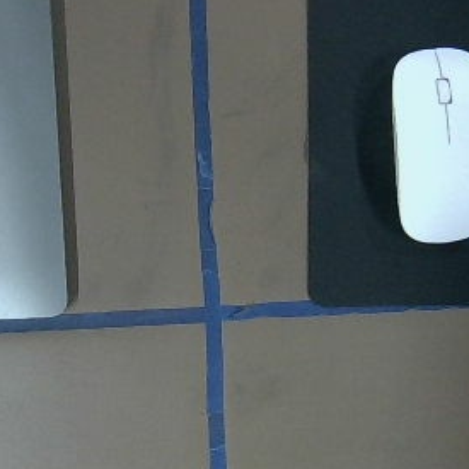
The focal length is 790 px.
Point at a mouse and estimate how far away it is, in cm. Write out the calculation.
Location: (444, 111)
Edges: (440, 47), (451, 242)
Span in the image = √((451 − 440)² + (242 − 47)²) = 195 px
Actual span ≈ 11.1 cm
Depth = focal length × actual span ÷ span in the image = 790 × 11.1 ÷ 195 = 45.0 cm
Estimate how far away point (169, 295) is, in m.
0.486
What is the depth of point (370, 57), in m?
0.471
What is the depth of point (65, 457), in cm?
49.6
